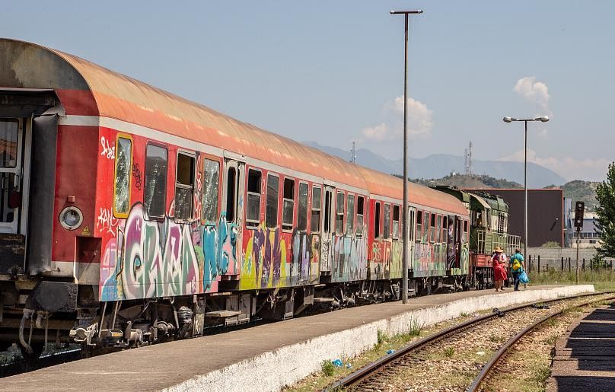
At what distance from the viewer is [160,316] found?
1376 centimetres

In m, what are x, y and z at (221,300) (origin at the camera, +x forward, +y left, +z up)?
(16.23, 1.42, -1.71)

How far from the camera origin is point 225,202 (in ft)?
50.0

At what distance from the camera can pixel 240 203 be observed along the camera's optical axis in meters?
15.9

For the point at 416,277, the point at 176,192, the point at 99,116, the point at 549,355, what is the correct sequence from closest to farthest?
the point at 99,116 → the point at 176,192 → the point at 549,355 → the point at 416,277

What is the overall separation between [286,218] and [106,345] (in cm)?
695

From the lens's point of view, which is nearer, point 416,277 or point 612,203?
point 416,277

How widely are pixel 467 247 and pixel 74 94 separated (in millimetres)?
28496

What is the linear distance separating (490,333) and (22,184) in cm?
1322

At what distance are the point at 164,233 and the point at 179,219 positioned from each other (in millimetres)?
481

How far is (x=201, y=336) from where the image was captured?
15.4 meters

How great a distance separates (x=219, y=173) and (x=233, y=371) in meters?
5.19

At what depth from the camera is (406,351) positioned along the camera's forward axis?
16703mm

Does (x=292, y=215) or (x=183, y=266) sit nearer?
(x=183, y=266)

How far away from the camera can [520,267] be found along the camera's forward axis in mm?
37625

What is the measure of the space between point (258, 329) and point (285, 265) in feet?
7.67

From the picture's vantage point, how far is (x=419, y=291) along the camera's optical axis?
33.1 metres

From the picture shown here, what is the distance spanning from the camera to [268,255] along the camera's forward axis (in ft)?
57.3

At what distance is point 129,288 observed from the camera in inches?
472

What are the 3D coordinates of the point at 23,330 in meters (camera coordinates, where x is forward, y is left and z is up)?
(11.38, 3.27, -1.55)

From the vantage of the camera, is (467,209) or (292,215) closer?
(292,215)

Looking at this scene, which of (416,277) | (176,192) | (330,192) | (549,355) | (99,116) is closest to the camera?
(99,116)

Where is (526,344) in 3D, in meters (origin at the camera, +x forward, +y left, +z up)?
(19.67, -4.35, -2.95)
